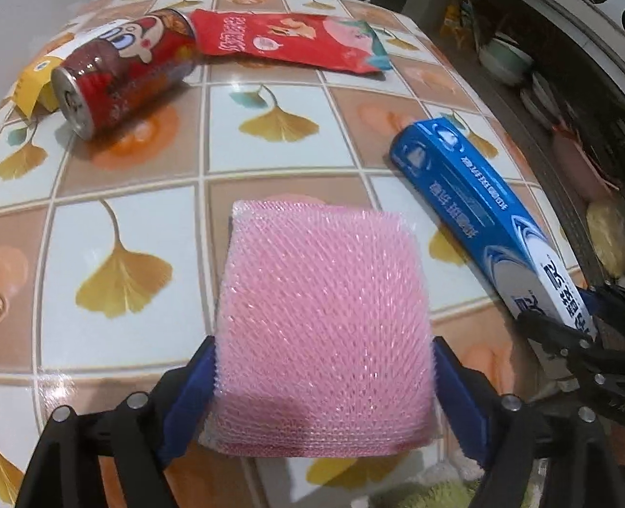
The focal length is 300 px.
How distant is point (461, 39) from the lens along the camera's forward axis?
70.3 centimetres

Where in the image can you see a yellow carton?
(35, 87)

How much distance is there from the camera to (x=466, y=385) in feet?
0.249

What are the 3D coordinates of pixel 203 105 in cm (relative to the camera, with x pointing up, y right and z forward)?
(10.4, -7.6, 18.0)

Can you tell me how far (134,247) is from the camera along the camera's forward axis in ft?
0.420

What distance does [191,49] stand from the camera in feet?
0.513

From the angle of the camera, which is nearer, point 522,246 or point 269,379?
point 269,379

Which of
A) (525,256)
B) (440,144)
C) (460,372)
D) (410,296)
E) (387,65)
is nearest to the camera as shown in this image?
(460,372)

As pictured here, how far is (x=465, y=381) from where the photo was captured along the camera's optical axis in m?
0.078

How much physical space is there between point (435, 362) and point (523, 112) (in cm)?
89.1

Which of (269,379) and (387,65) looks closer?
(269,379)

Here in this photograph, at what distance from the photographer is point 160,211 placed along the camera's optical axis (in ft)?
0.458

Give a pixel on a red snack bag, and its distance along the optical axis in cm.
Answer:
(287, 41), 24.3 cm

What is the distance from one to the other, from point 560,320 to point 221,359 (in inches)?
7.23

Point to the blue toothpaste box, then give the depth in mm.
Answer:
[479, 212], 155 mm

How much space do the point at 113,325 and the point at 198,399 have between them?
66 mm

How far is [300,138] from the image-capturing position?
0.605 ft

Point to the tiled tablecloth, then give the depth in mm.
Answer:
(128, 173), 144 mm

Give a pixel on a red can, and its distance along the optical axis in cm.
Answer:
(128,72), 12.6 cm

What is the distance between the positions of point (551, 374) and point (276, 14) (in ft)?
1.462

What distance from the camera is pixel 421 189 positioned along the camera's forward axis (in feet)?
0.590

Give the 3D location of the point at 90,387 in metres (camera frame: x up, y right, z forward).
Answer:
(-0.058, -0.100, 0.094)
